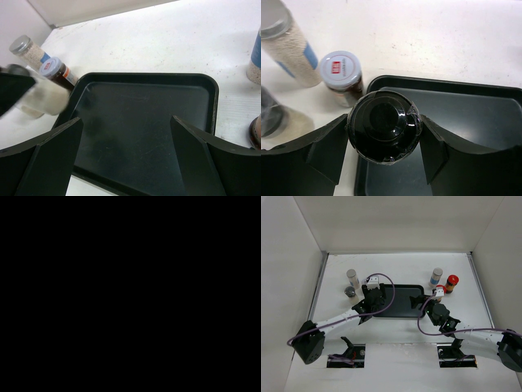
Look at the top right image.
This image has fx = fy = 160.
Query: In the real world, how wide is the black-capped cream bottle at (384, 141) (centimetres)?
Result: 5.5 cm
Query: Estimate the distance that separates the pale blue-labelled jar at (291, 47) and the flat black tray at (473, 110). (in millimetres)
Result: 340 mm
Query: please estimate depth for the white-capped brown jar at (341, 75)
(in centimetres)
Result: 22.7 cm
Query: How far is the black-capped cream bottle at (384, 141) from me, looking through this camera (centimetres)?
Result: 11.3 cm
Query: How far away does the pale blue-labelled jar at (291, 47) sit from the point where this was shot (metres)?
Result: 0.223 m
